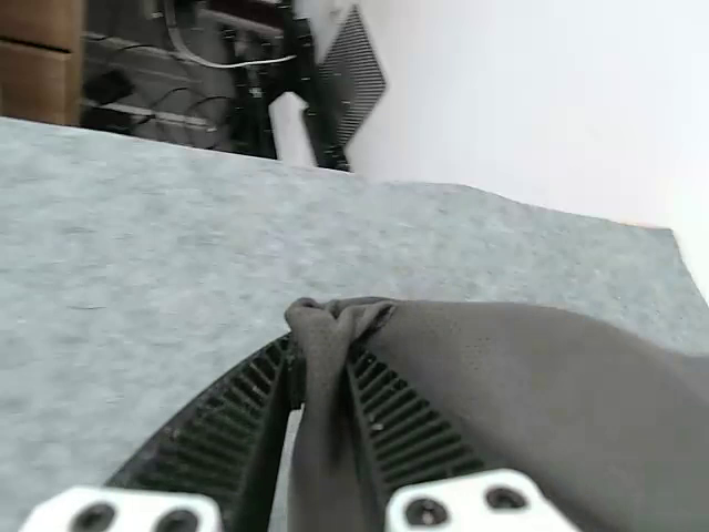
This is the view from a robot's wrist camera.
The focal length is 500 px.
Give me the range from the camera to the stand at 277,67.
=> Its depth is about 137.5 cm.
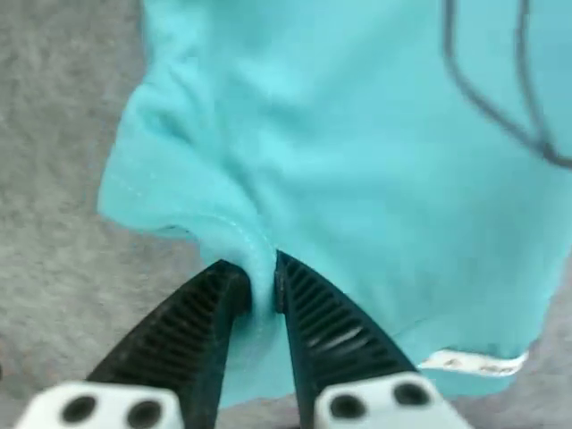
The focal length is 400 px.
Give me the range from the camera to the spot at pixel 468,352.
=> Its depth is about 16.3 cm.
